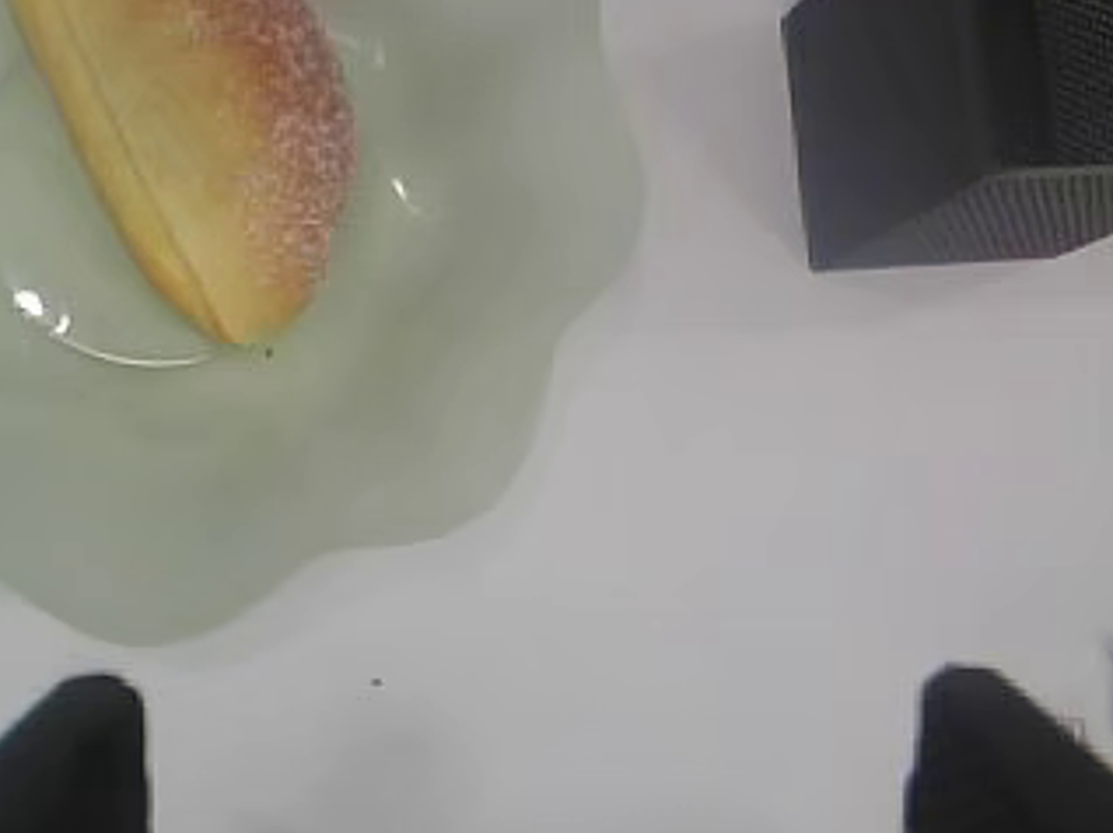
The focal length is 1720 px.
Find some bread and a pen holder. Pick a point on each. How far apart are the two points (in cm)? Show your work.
Bread: at (183, 50), depth ≈ 37.0 cm
Pen holder: at (1044, 57), depth ≈ 46.2 cm
Gap in the image plane ≈ 21.4 cm
Depth gap = 46.2 - 37.0 = 9.2 cm
Straight-line distance = √(gap in the image plane² + depth gap²) = √(21.4² + 9.2²) = 23.3 cm
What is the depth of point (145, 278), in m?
0.421
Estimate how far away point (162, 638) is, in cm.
36.1
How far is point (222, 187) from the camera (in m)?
0.371
